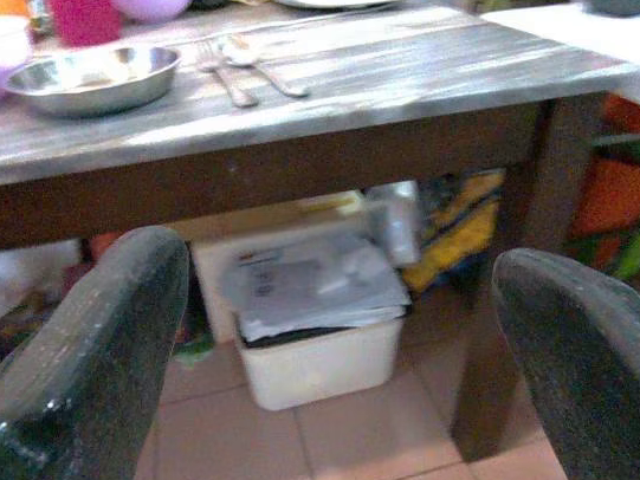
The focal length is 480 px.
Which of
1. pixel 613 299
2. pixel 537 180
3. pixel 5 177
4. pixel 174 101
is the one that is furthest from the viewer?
pixel 537 180

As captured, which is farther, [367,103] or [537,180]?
[537,180]

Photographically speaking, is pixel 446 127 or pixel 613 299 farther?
pixel 446 127

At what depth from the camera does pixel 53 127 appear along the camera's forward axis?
1.369 ft

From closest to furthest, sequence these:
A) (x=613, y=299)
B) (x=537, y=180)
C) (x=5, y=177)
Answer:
(x=613, y=299), (x=5, y=177), (x=537, y=180)

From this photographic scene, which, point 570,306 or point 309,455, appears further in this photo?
point 309,455

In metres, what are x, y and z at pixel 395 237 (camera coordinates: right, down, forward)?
(0.152, -0.007, 0.958)

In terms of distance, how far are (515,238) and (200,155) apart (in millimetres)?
395

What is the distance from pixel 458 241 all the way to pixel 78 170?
0.71 meters

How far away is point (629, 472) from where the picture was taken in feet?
0.21

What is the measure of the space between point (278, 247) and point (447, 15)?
0.54 metres

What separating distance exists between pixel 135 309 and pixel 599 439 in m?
0.07

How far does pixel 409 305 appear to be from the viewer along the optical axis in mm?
915

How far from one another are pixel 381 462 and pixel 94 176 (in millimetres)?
777

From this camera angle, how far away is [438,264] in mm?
982

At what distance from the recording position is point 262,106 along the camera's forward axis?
42.8 cm

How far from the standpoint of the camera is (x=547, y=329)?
8.4 centimetres

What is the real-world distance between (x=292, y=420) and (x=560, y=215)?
0.68m

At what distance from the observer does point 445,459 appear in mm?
923

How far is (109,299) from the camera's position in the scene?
69 millimetres

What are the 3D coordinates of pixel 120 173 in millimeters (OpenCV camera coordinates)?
(-169, -57, 398)

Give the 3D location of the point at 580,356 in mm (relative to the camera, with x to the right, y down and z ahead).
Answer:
(41, 18, 75)

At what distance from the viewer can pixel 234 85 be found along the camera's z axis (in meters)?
0.47
